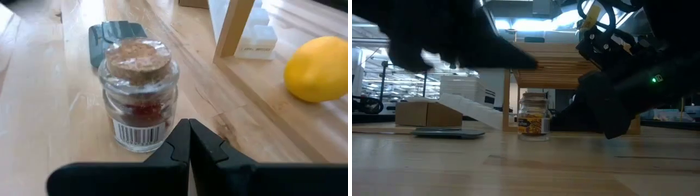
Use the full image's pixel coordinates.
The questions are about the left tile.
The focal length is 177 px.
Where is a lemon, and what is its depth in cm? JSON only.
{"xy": [318, 69], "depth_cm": 13.1}
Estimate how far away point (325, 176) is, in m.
0.03
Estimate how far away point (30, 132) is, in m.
0.11
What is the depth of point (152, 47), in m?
0.09
